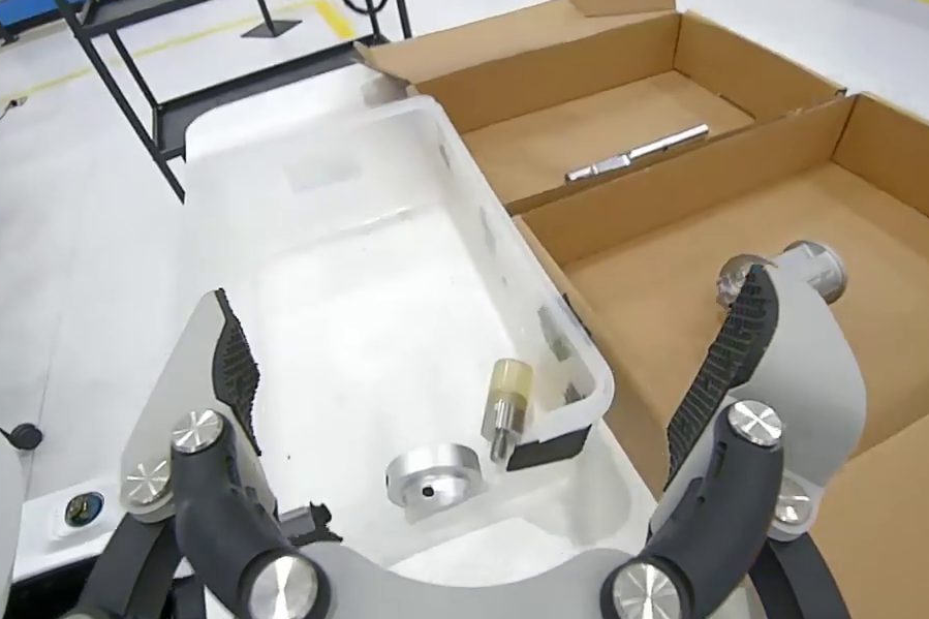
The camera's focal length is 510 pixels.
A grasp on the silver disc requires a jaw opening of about 34 mm.
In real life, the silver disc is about 51 mm long.
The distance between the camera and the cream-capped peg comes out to 290 mm.
